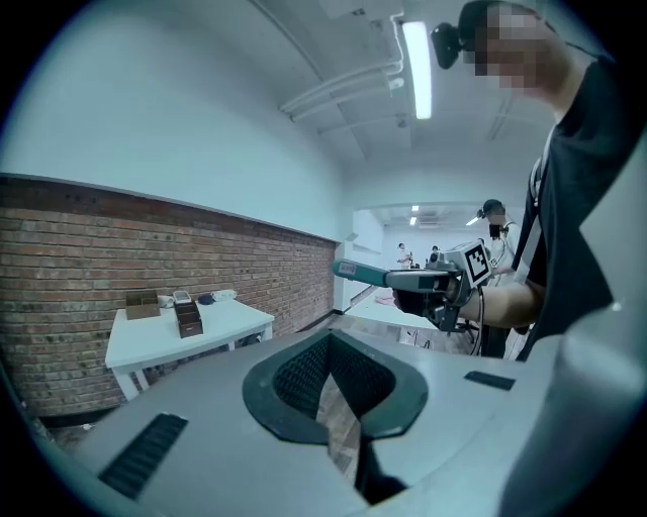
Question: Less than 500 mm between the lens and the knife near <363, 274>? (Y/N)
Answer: Y

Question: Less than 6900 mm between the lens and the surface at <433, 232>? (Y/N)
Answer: Y

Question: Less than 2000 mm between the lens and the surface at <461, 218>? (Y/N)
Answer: N

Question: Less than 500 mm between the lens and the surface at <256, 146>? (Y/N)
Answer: N

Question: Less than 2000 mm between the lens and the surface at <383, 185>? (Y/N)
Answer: N

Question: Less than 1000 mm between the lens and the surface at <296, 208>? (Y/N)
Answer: N

